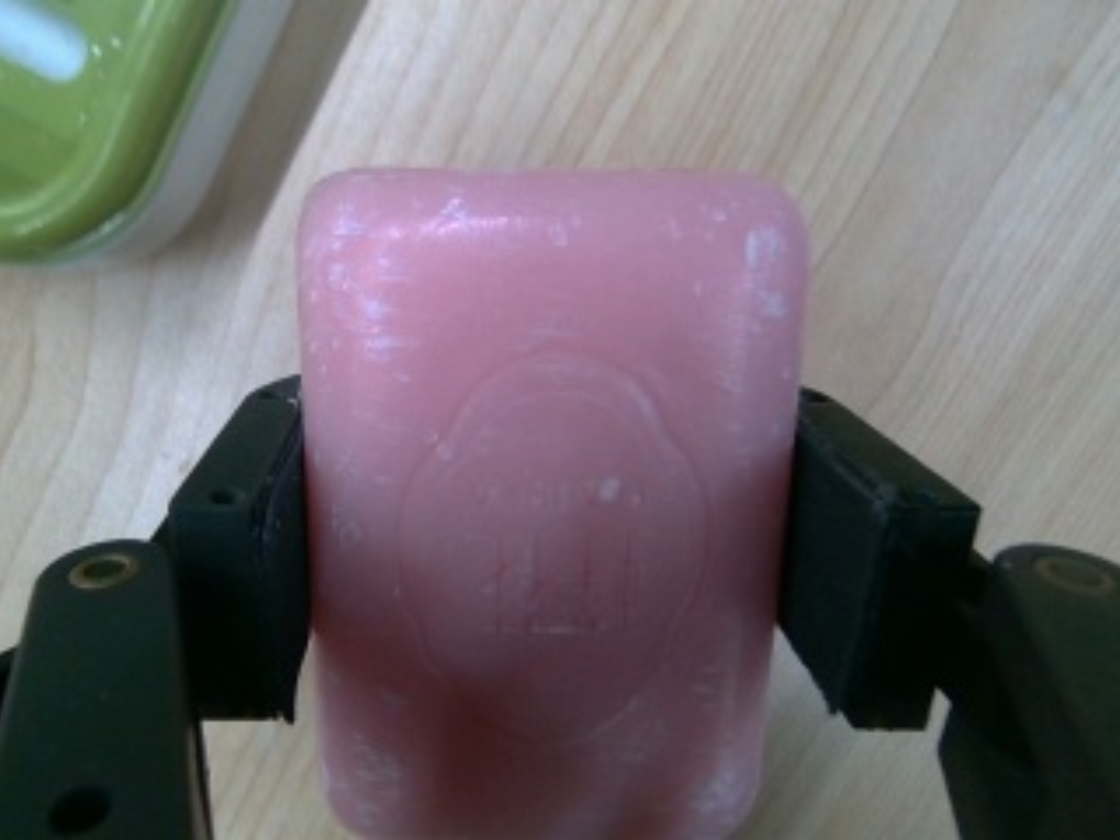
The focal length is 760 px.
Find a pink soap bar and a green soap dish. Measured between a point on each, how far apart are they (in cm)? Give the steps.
Pink soap bar: pixel (551, 313), depth ~ 6.5 cm
Green soap dish: pixel (26, 120), depth ~ 11.8 cm
Difference across the image ~ 8.4 cm
Depth difference = 11.8 - 6.5 = 5.3 cm
Straight-line distance = sqrt(difference across the image**2 + depth difference**2) = sqrt(8.4**2 + 5.3**2) = 9.9 cm
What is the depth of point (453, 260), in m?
0.065
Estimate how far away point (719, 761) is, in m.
0.075
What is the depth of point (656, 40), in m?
0.125
